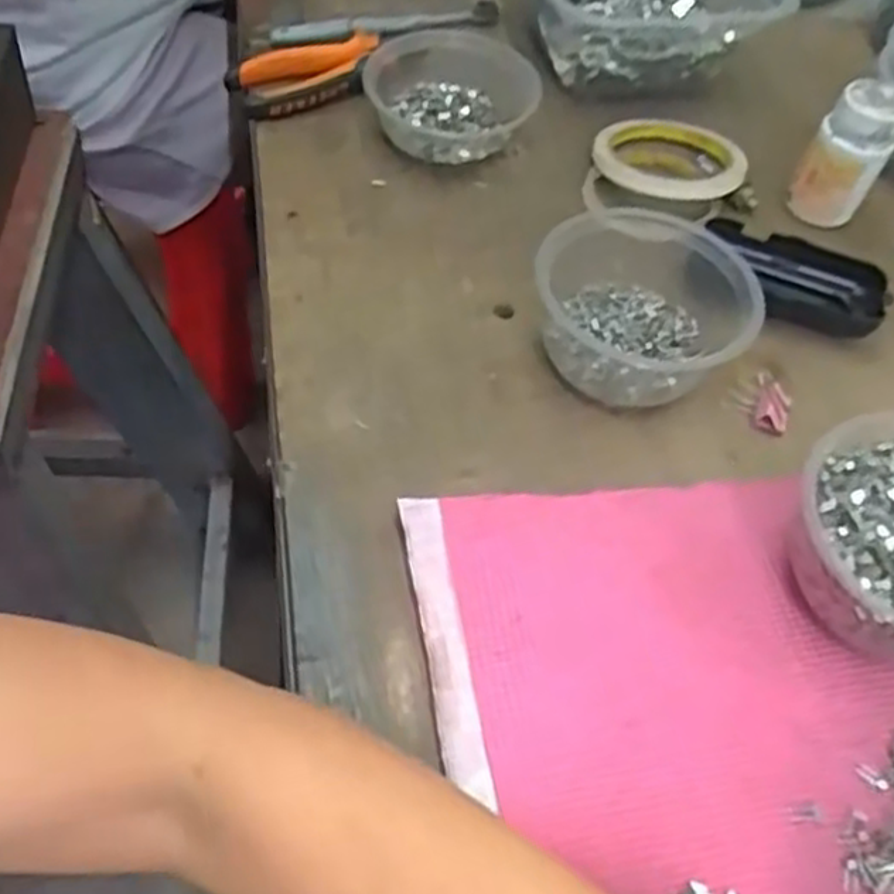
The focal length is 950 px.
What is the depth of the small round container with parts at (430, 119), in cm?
65.6
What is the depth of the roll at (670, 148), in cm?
63.9
